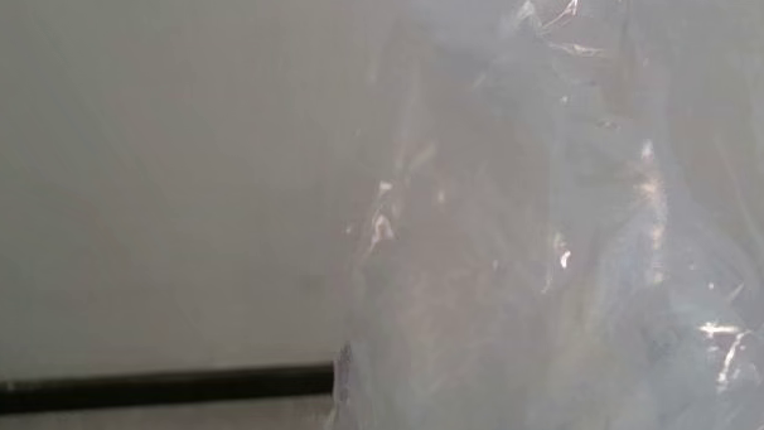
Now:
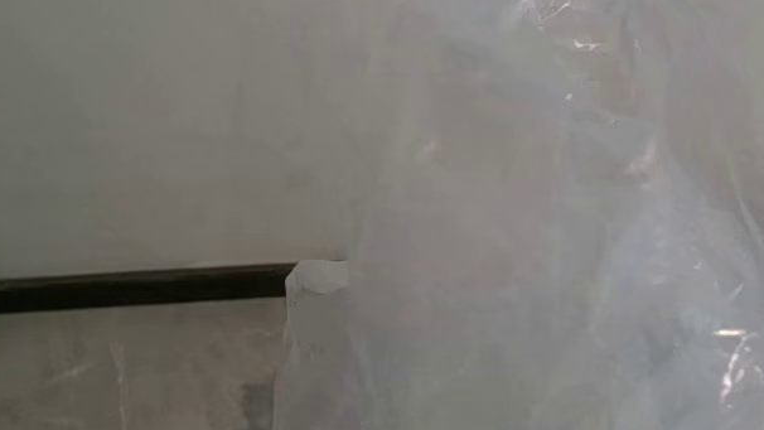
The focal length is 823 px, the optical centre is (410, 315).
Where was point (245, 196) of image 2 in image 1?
[261, 297]
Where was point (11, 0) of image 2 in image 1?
[71, 120]
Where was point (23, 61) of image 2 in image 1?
[74, 172]
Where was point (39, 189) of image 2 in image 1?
[76, 291]
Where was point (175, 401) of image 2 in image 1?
out of view
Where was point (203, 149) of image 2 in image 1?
[226, 253]
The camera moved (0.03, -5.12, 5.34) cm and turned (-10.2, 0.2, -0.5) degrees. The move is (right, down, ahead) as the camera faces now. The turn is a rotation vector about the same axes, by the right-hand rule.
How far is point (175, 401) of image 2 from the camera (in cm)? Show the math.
In image 1: out of view, so can't triangulate
Depth ≈ 76.8 cm
